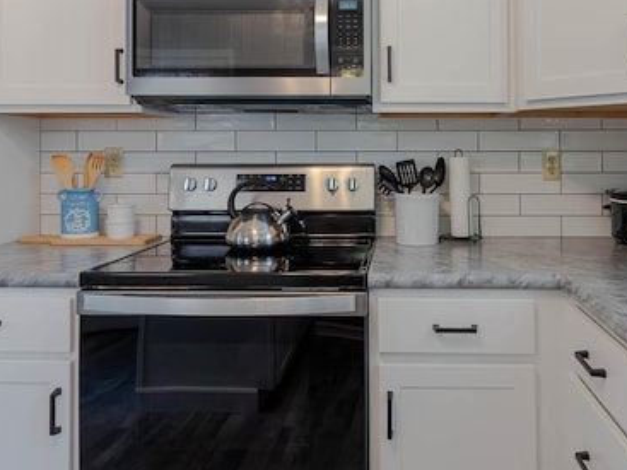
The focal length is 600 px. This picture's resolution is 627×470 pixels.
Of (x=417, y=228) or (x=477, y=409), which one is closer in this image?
(x=477, y=409)

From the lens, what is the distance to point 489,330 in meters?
1.57

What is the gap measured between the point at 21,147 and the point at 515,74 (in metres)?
1.72

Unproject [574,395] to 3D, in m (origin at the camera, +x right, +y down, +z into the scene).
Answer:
(0.60, 0.37, 1.45)

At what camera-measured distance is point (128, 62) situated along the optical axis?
178 centimetres

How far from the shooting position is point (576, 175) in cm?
219

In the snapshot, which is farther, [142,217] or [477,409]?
[142,217]

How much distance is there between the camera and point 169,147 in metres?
2.22

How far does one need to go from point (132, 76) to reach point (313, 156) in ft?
2.35

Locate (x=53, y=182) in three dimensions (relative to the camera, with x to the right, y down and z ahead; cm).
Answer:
(-99, -20, 225)

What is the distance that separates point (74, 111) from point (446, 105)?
1216mm

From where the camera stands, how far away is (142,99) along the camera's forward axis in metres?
1.88

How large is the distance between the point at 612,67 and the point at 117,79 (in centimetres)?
147

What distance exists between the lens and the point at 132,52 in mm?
1773

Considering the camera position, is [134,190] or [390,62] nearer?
[390,62]

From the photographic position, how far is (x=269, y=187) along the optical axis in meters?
2.14

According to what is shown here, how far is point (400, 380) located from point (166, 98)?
107 centimetres

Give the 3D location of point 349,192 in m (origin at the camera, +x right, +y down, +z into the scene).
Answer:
(0.13, -0.15, 2.14)

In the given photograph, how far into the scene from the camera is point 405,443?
1585 mm

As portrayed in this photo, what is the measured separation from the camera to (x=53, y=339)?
157 centimetres

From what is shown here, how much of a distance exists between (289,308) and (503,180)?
108cm

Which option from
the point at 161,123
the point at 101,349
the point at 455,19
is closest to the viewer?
the point at 101,349

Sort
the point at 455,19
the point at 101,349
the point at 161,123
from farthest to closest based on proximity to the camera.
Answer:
the point at 161,123 > the point at 455,19 > the point at 101,349
